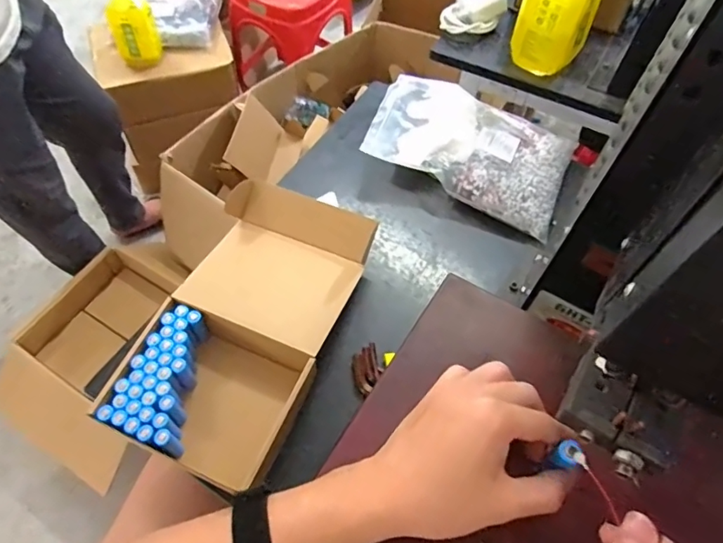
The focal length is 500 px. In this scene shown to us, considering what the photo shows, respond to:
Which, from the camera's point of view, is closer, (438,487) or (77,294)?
(438,487)

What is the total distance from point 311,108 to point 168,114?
457mm

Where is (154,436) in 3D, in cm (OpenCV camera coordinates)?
(-18.2, 14.4, 43.1)

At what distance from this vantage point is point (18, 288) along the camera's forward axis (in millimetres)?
1352

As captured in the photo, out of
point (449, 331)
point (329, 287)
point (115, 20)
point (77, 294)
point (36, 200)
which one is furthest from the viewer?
point (115, 20)

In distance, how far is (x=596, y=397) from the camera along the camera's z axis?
0.293 m

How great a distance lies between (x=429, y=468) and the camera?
0.968 feet

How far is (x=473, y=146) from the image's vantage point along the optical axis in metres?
0.645

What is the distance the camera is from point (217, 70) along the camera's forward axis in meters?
1.353

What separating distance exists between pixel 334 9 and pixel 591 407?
143.8cm

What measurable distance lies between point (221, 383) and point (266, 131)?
30.76 inches

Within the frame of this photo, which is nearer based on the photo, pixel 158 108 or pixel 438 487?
pixel 438 487

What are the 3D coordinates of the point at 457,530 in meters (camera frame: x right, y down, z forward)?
(0.056, 0.151, 0.297)

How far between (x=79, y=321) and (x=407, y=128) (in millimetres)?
897

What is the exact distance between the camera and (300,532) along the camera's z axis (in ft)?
0.940

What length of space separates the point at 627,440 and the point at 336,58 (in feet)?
3.968

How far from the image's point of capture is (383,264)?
60.0 cm

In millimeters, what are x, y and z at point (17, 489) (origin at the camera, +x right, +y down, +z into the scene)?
(-806, 512, 1135)

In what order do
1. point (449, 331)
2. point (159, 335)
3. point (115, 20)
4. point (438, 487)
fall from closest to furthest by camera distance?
point (438, 487)
point (449, 331)
point (159, 335)
point (115, 20)

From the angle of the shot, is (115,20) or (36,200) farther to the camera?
(115,20)

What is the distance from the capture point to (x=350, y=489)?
0.299m

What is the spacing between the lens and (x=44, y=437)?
1.144 m

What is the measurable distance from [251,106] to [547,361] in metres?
0.884
